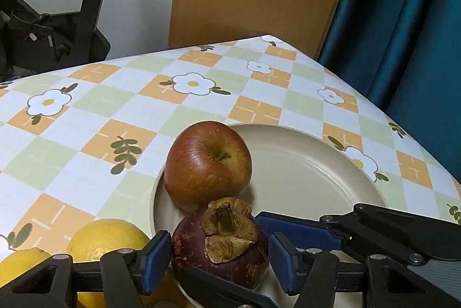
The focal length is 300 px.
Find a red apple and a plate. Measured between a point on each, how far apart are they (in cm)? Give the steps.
Red apple: at (207, 165), depth ≈ 19.0 cm
Plate: at (302, 177), depth ≈ 27.0 cm
Gap in the image plane ≈ 8.5 cm
Depth gap = 27.0 - 19.0 = 8.0 cm
Straight-line distance = sqrt(gap in the image plane^2 + depth gap^2) = sqrt(8.5^2 + 8.0^2) = 11.7 cm
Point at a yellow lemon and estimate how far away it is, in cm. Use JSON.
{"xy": [17, 263], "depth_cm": 12.6}
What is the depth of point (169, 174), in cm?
19.8
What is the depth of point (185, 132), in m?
0.203
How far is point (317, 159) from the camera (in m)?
0.282
